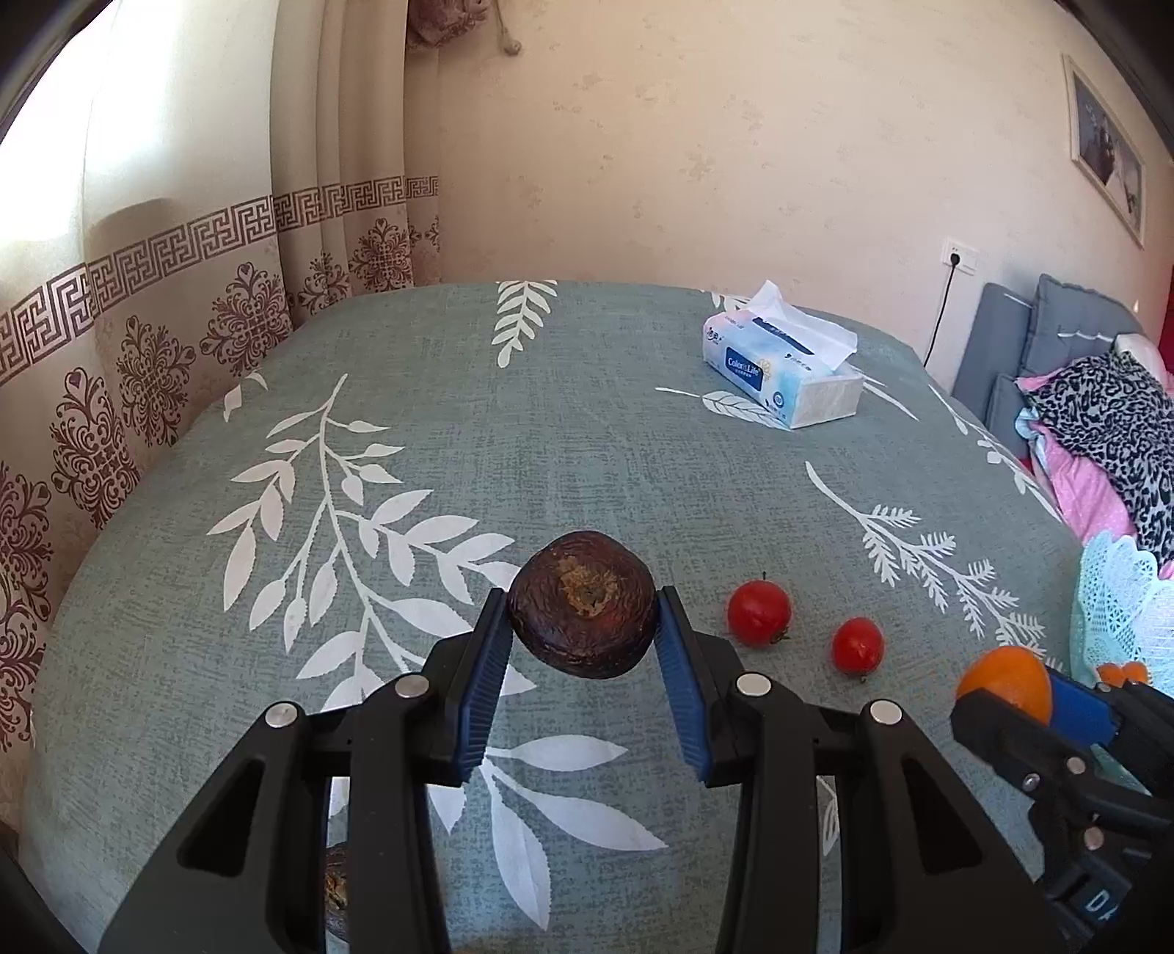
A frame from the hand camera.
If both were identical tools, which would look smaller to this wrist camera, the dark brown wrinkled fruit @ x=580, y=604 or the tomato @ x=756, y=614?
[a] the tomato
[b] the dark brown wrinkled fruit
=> a
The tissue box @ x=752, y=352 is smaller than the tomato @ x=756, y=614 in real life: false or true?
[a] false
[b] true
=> a
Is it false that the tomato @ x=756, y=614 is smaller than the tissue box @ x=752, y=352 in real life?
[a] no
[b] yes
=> a
